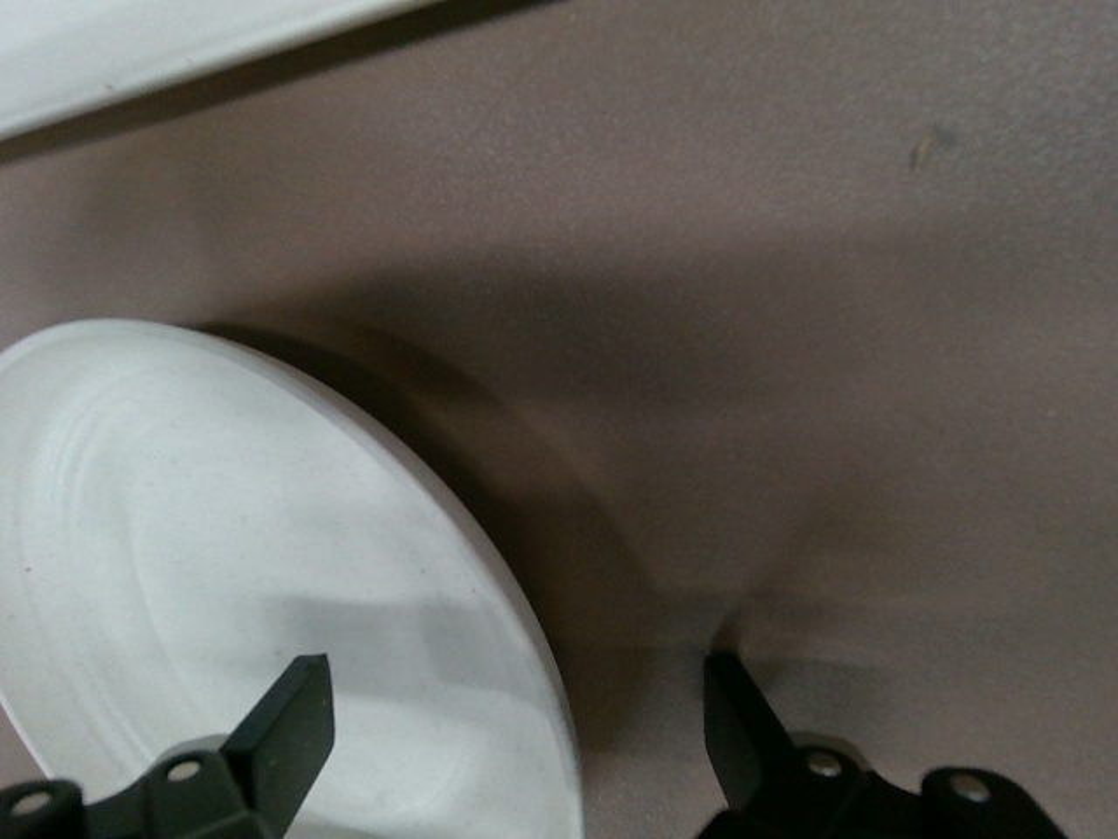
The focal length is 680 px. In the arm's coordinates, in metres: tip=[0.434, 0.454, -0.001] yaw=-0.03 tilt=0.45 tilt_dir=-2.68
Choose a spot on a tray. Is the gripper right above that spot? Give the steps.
Tray: at (158, 46)
Spot straight below the gripper: (518, 668)
Gap right in the image ≈ -0.076 m
Gap up in the image ≈ 0.140 m
Image right, in the arm's axes = (cos(yaw), sin(yaw)) = (cos(-0.03), sin(-0.03)) = (1.000, -0.030)
Image up, in the arm's axes = (-sin(yaw), cos(yaw)) = (0.030, 1.000)
Move = gap right × image right + gap up × image up = -0.076 × (1.000, -0.030) + 0.140 × (0.030, 1.000) = (-0.072, 0.142) m
New position = tip + move = (0.434, 0.454) + (-0.072, 0.142) = (0.362, 0.596) m
Distance to move = √((-0.072)² + 0.142²) = 0.159 m
Lined up (within 0.02 m)? 0.159 ≥ 0.02, so no
